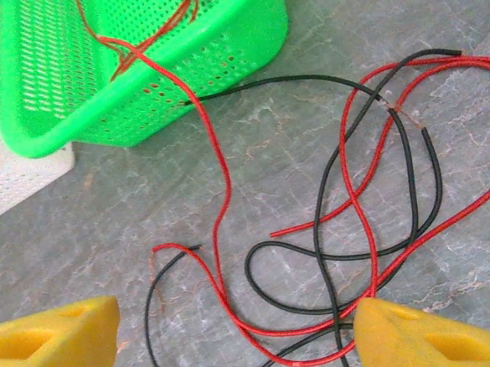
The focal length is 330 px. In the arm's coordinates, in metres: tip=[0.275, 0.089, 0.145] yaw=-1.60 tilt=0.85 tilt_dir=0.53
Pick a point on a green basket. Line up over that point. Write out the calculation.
Green basket: at (58, 98)
Going straight down, the gripper lands at: (346, 289)
Gap right in the image ≈ -0.233 m
Gap up in the image ≈ 0.165 m
Image right, in the arm's axes = (cos(yaw), sin(yaw)) = (cos(-1.60), sin(-1.60)) = (-0.029, -1.000)
Image up, in the arm's axes = (-sin(yaw), cos(yaw)) = (1.000, -0.029)
Move = gap right · image right + gap up · image up = -0.233 · (-0.029, -1.000) + 0.165 · (1.000, -0.029) = (0.172, 0.228) m
Target = tip + move = (0.275, 0.089) + (0.172, 0.228) = (0.447, 0.317) m
Length of the move = √(0.172² + 0.228²) = 0.286 m
Lined up before the move (within 0.02 m)? 0.286 ≥ 0.02, so no
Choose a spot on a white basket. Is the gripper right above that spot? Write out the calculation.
White basket: at (2, 178)
Going straight down, the gripper lands at: (346, 289)
Gap right in the image ≈ -0.283 m
Gap up in the image ≈ 0.093 m
Image right, in the arm's axes = (cos(yaw), sin(yaw)) = (cos(-1.60), sin(-1.60)) = (-0.029, -1.000)
Image up, in the arm's axes = (-sin(yaw), cos(yaw)) = (1.000, -0.029)
Move = gap right · image right + gap up · image up = -0.283 · (-0.029, -1.000) + 0.093 · (1.000, -0.029) = (0.101, 0.280) m
Target = tip + move = (0.275, 0.089) + (0.101, 0.280) = (0.376, 0.369) m
Length of the move = √(0.101² + 0.280²) = 0.298 m
Lined up (within 0.02 m)? 0.298 ≥ 0.02, so no
